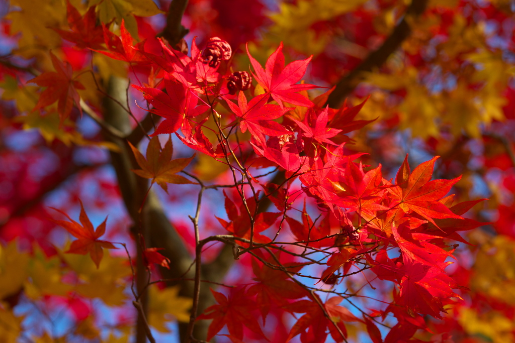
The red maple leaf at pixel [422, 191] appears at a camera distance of 362 millimeters.
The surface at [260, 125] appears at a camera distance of 358 millimeters.
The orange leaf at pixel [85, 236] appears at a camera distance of 425 millimeters.
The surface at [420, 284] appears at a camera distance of 365 millimeters.
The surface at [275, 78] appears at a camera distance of 370 millimeters.
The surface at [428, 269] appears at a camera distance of 359 millimeters.
